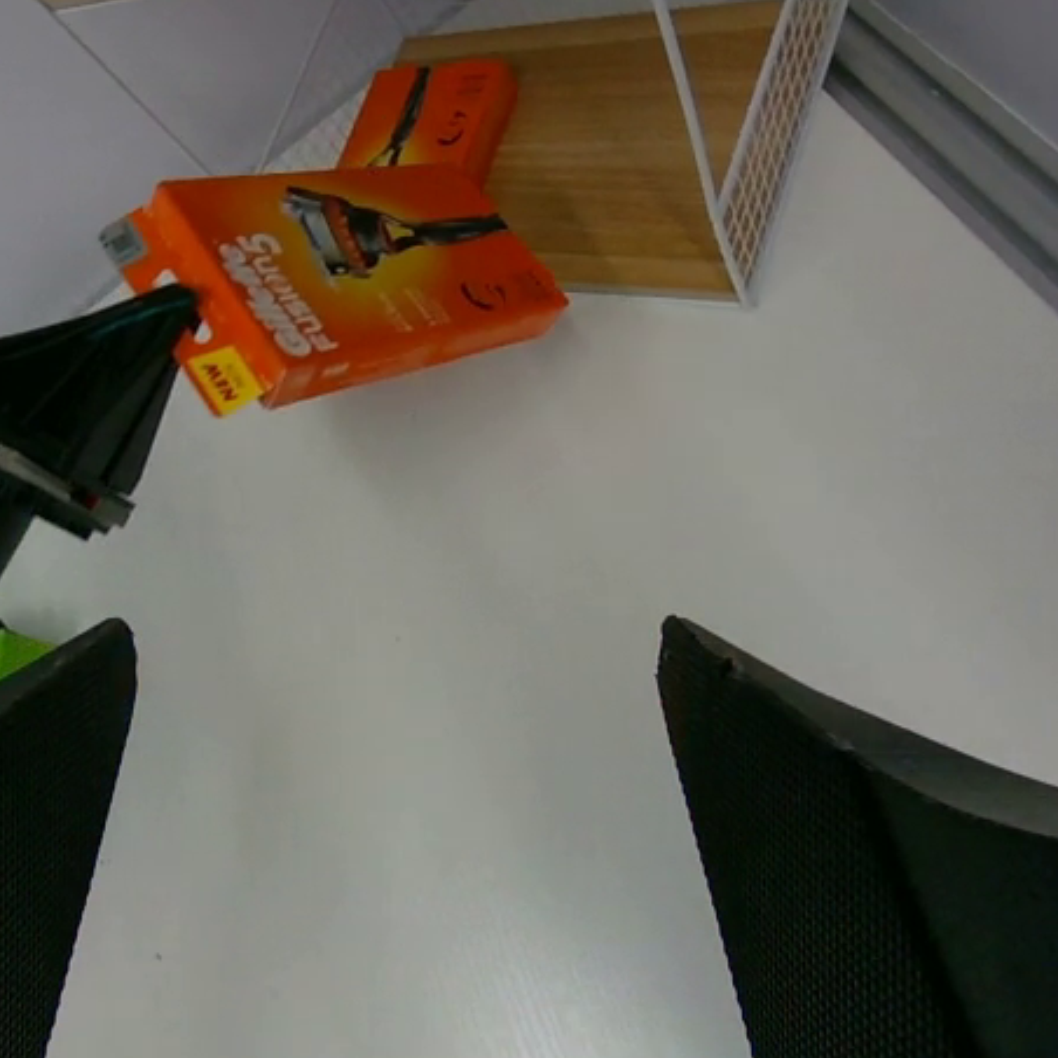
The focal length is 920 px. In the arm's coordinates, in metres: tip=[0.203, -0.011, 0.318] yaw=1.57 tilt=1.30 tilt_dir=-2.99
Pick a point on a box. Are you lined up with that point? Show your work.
Box: pixel (340, 279)
Going straight down, the gripper lands at: (739, 797)
Offset right in the picture ~ -0.100 m
Offset up in the picture ~ 0.197 m
Picture right, in the arm's axes = (cos(yaw), sin(yaw)) = (cos(1.57), sin(1.57)) = (0.001, 1.000)
Picture up, in the arm's axes = (-sin(yaw), cos(yaw)) = (-1.000, 0.001)
Move = offset right * picture right + offset up * picture up = -0.100 * (0.001, 1.000) + 0.197 * (-1.000, 0.001) = (-0.197, -0.100) m
New position = tip + move = (0.203, -0.011) + (-0.197, -0.100) = (0.006, -0.111) m
Length of the move = sqrt((-0.197)**2 + (-0.100)**2) = 0.221 m
Lined up (within 0.02 m)? 0.221 >= 0.02, so no
